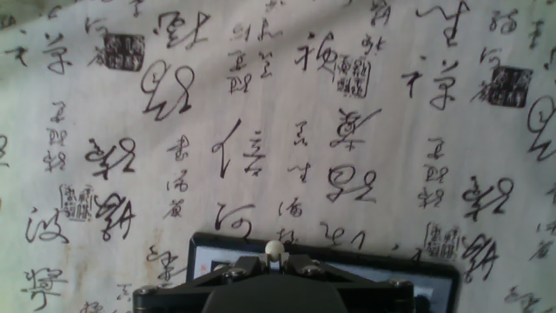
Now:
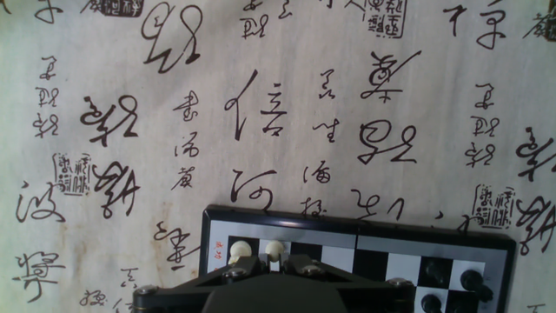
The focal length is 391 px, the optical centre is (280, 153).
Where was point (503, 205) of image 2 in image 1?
[450, 241]
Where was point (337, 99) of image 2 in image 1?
[309, 146]
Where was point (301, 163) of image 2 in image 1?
[276, 199]
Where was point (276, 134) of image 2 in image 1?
[256, 174]
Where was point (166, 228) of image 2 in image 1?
[157, 251]
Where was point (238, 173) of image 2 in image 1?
[222, 206]
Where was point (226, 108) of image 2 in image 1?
[213, 151]
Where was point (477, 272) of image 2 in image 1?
[425, 297]
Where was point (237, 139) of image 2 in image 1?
[222, 177]
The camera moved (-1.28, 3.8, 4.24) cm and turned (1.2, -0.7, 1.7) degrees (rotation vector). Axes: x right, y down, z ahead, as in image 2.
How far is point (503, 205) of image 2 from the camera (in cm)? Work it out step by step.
In image 1: (450, 241)
Lens distortion: small
Corrected for the turn = (450, 241) rotated by (-1.2, 0.7, -1.7) degrees = (459, 245)
Disparity in x = 459 − 503 = -44 px
Pixels from centre = 459 − 280 = 179 px
Depth = (focal length × move right − pixels from centre × move ahead) / disparity = (391 × (-1.28) − 179 × 4.24) / (-44) = (-500.48 − 758.96) / (-44) = -1259.44 / (-44) = 28.6 cm
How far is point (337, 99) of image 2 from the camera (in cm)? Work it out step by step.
In image 1: (309, 146)
Lens distortion: small
Corrected for the turn = (309, 146) rotated by (-1.2, 0.7, -1.7) degrees = (314, 153)
Disparity in y = 153 − 99 = 54 px
Pixels from centre = 153 − 153 = 0 px
Depth = (focal length × move down − pixels from centre × move ahead) / disparity = (391 × 3.8 − 0 × 4.24) / 54 = (1485.8 − 0) / 54 = 1485.8 / 54 = 27.5 cm
